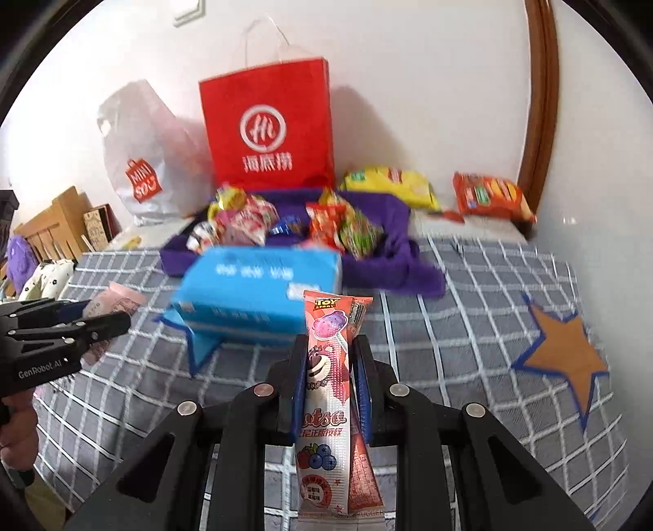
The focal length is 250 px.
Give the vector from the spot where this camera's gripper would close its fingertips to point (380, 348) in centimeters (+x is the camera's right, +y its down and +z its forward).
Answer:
(4.5, 2.9, 9.6)

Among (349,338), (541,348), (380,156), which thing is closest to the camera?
(349,338)

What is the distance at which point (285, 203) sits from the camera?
435 millimetres

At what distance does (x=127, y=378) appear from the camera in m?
0.184

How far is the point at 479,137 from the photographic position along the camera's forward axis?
42.3 centimetres

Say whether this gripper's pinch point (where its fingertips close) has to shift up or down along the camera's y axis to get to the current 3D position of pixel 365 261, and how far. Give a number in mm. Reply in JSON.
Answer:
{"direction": "up", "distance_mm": 54}

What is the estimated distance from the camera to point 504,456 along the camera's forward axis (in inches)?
1.69

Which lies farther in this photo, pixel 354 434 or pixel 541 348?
pixel 541 348

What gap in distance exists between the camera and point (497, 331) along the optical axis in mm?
225

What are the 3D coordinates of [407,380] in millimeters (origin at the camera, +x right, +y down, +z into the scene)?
(65, 89, 198)

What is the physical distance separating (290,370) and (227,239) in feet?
0.896

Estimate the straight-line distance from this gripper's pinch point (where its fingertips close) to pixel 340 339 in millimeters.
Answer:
28

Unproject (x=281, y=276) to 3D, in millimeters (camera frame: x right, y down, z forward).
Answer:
(-43, -1, 217)

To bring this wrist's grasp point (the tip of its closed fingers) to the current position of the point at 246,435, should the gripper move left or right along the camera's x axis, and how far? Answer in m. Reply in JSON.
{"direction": "left", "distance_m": 0.024}

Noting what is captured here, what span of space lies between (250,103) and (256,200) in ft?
0.566

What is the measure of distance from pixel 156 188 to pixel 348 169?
15.74 inches

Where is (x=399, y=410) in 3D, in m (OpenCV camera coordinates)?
(0.021, 0.041, 0.068)

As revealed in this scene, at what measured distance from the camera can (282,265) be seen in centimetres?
22.7

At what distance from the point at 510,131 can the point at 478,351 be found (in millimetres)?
521

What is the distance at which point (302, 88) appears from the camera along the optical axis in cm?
30.8

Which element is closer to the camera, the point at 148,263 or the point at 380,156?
the point at 148,263

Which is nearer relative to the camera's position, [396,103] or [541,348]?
[541,348]

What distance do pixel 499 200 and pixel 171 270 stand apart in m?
0.593

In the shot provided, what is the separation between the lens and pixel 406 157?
48.1cm

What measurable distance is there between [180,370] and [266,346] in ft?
0.310

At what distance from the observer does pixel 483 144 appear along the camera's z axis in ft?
1.416

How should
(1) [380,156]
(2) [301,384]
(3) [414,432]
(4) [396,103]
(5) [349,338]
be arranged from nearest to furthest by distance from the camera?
(3) [414,432]
(2) [301,384]
(5) [349,338]
(4) [396,103]
(1) [380,156]
